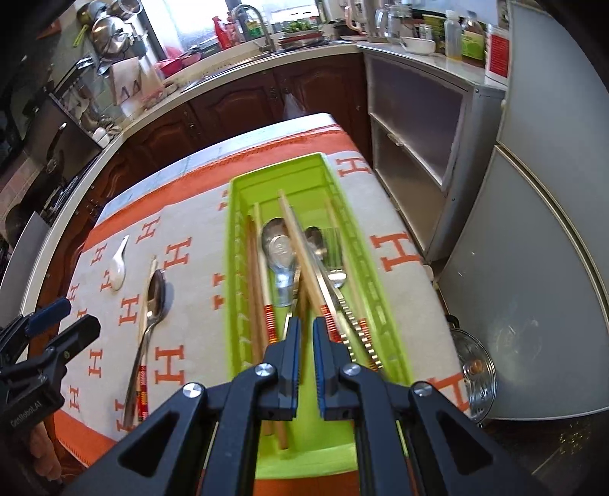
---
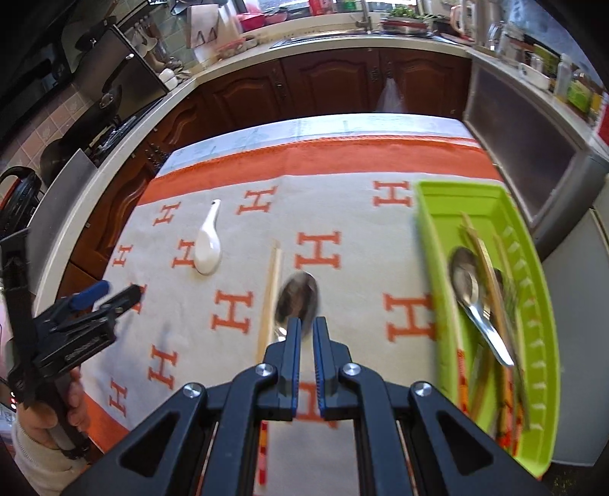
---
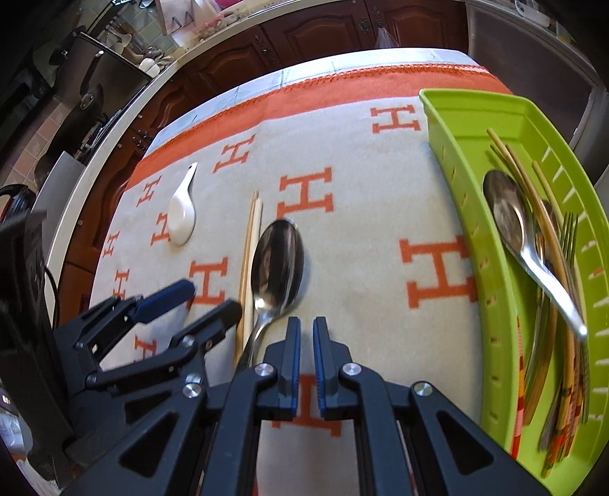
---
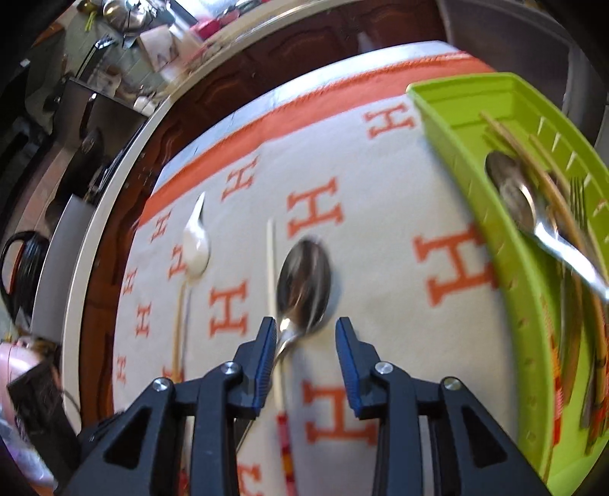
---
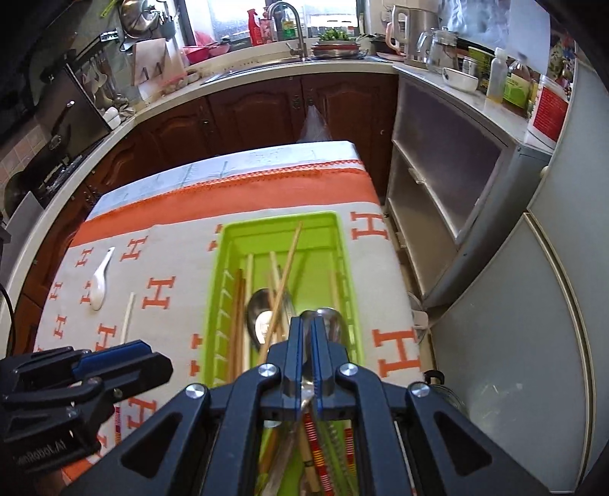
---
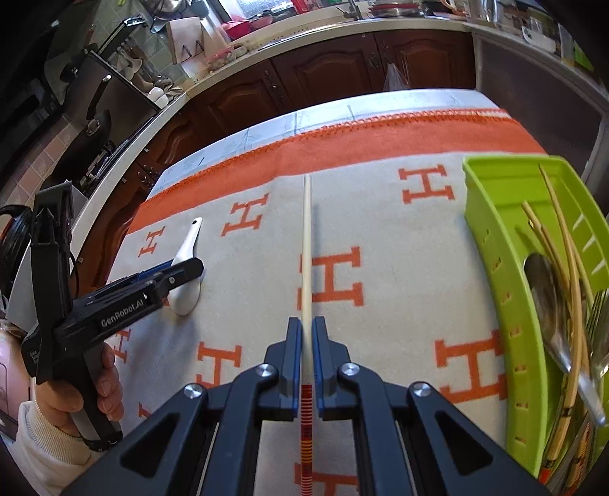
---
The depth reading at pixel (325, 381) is 7.5 centimetres.
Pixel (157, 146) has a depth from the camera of 54.6 centimetres.
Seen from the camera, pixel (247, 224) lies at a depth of 21.9 centimetres.
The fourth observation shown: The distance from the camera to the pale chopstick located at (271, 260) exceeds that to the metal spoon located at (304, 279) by 4.3 centimetres.
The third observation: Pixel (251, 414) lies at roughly 5.9 centimetres from the camera.
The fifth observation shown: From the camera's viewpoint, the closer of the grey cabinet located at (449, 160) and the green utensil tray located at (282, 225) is the green utensil tray.
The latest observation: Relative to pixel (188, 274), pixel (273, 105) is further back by 53.7 centimetres.
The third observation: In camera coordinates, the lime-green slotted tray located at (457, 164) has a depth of 10.5 centimetres.
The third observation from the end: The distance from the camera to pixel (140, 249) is 33.7 centimetres.
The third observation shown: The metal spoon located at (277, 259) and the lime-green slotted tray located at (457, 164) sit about 12.3 centimetres from each other.
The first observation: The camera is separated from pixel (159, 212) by 35.4 centimetres.
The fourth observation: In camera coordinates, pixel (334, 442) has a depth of 11.0 centimetres.
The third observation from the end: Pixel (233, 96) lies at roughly 71.2 centimetres from the camera.
